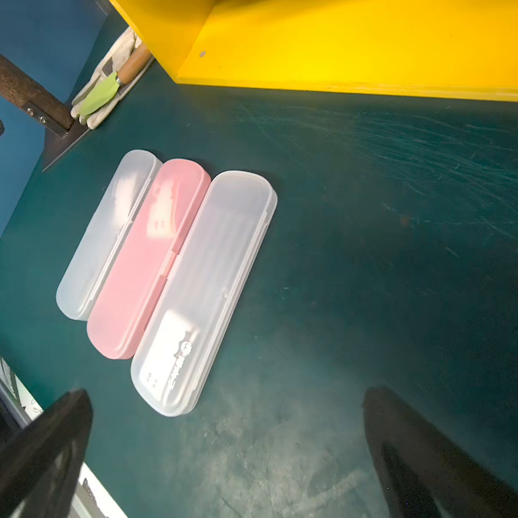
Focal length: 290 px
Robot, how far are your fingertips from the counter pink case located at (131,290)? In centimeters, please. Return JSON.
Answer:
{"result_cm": 24.9}
